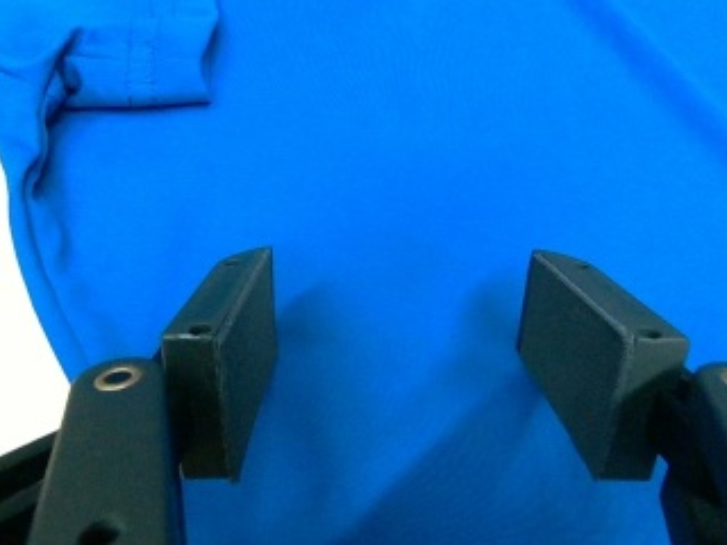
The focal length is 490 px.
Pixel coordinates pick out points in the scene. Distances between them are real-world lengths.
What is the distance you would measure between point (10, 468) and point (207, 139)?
0.085m

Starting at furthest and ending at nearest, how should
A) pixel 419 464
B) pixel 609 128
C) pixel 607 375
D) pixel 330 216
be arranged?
pixel 609 128 → pixel 330 216 → pixel 419 464 → pixel 607 375

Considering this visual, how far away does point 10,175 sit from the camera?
119 mm

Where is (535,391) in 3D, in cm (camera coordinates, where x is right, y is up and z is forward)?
(3.5, -2.4, 10.0)

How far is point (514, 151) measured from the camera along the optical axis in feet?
0.419

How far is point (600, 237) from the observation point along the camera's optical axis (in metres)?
0.120

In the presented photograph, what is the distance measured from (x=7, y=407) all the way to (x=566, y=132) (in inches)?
5.83

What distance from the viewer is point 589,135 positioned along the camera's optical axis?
13.3 cm

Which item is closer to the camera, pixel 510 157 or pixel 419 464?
pixel 419 464

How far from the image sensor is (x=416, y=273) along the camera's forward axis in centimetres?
10.8

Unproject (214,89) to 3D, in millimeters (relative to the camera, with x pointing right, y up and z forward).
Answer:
(-39, 48, 129)

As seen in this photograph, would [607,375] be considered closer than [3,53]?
Yes

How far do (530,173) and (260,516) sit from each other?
0.326 ft

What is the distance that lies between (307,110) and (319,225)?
0.035 m

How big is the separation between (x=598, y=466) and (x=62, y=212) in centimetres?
11.4

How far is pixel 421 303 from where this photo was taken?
105 millimetres

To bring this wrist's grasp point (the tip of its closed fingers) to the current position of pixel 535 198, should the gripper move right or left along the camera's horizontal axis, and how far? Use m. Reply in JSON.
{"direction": "right", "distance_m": 0.035}

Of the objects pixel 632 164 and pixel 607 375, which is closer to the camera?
pixel 607 375

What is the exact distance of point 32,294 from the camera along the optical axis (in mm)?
107

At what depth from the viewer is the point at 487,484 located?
3.62 inches

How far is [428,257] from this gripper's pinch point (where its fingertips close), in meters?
0.013

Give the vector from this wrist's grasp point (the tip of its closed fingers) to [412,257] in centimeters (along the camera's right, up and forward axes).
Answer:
(0.3, 1.1, -0.3)

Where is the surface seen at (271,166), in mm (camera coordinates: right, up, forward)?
(-22, 26, 120)

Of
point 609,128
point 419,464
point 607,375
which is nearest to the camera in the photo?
point 607,375

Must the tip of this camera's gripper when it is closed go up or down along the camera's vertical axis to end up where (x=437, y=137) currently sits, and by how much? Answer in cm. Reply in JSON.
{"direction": "up", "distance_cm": 4.2}

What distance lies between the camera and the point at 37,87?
12.8 centimetres
